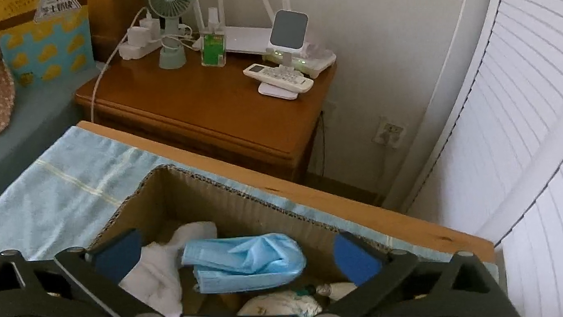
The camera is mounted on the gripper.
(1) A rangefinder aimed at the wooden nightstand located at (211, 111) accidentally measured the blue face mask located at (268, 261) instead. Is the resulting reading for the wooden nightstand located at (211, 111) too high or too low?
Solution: too low
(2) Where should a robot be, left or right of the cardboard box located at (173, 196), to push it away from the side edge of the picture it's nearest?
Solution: left
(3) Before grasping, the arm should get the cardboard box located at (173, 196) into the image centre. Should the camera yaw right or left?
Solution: left
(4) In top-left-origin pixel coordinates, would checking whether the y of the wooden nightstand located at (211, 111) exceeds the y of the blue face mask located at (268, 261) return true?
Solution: no
